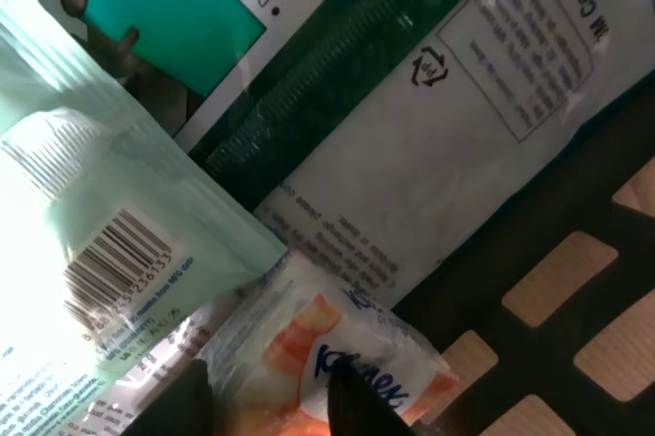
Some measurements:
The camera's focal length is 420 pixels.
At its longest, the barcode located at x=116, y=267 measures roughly 0.02 m.
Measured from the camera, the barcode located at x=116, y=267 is 0.08 m away.
